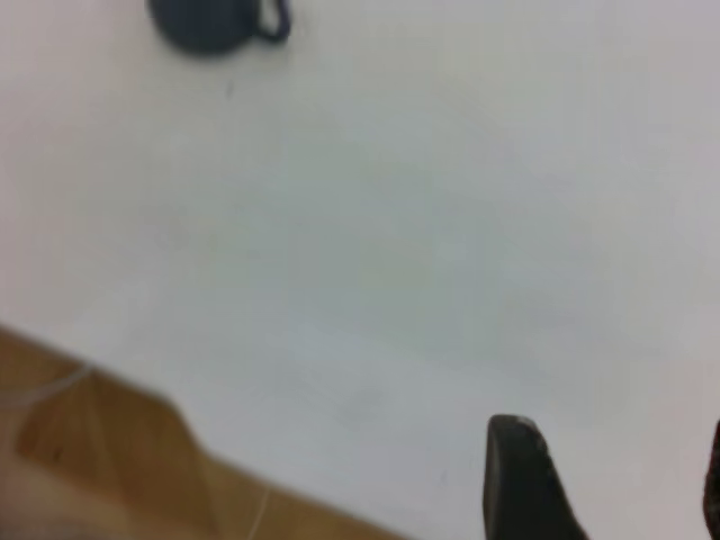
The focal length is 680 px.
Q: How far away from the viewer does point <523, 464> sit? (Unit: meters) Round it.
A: ~0.10m.
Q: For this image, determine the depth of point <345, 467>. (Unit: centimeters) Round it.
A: ~45cm.
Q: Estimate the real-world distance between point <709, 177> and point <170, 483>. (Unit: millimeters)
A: ~469mm.
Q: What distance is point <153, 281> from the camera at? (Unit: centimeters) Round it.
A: ~49cm.
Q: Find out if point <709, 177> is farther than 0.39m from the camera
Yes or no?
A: Yes.
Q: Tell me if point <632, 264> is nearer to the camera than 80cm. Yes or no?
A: Yes.
